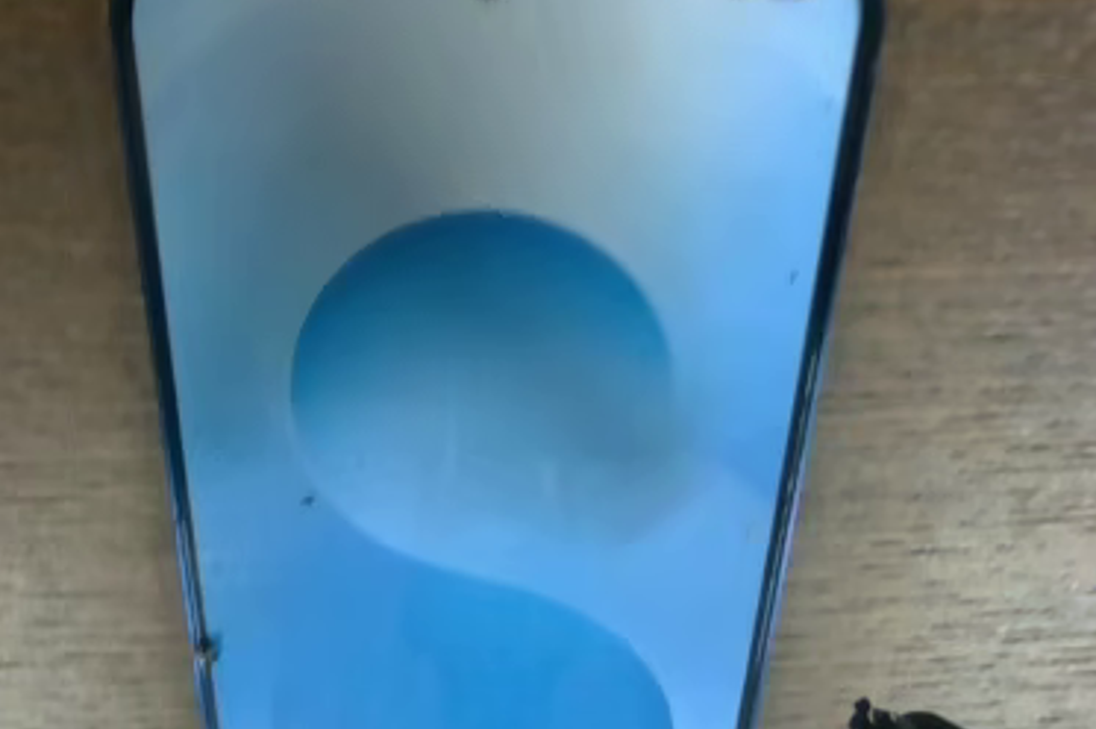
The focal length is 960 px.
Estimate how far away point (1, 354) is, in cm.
12.1
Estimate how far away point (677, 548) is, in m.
0.12
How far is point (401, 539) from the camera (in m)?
0.12
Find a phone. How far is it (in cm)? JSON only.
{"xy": [495, 133], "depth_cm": 10.0}
